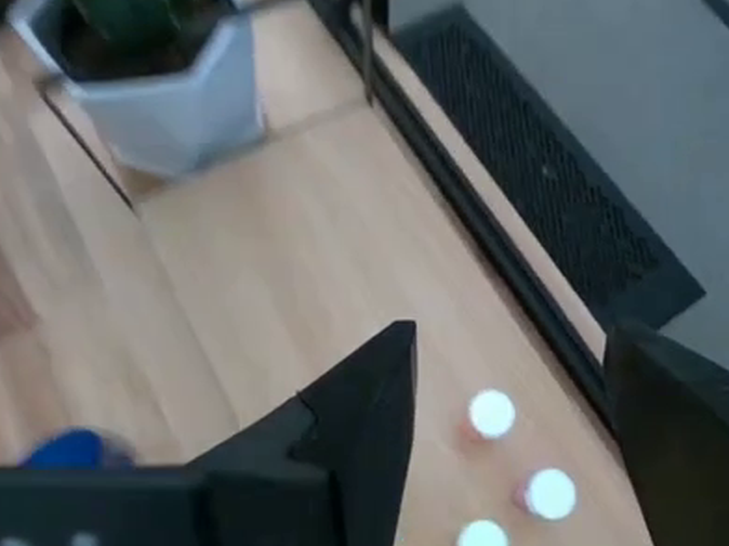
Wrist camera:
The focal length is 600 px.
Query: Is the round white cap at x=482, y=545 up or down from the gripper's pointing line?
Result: You'd move down.
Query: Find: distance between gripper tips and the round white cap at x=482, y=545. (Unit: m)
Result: About 0.256 metres.
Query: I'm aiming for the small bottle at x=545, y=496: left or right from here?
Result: It's right for the small bottle at x=545, y=496.
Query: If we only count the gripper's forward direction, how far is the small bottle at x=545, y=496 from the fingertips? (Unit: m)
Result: About 0.165 metres along the axis.
